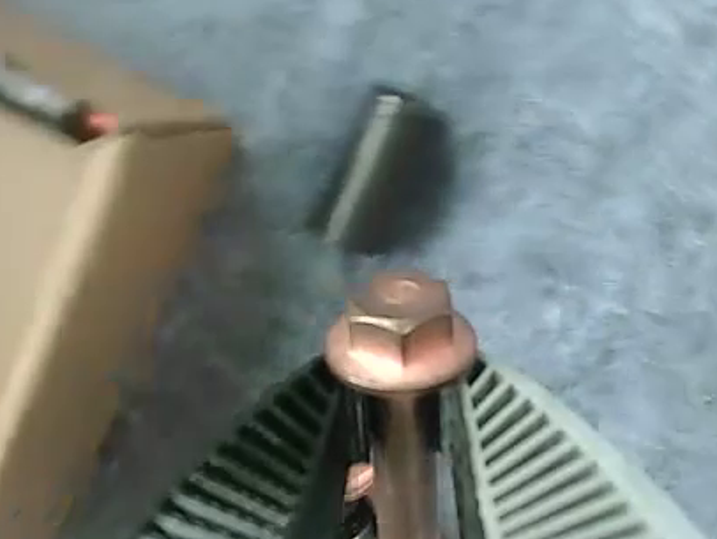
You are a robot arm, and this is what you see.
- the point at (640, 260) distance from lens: 6.8 inches
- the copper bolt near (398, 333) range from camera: 4.5 inches
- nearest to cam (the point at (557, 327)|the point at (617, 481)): the point at (617, 481)
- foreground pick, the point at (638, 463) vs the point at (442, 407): the point at (442, 407)
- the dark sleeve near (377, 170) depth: 6.7 inches
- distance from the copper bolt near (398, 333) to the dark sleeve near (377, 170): 2.5 inches
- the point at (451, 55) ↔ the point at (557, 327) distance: 2.6 inches
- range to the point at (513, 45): 6.6 inches
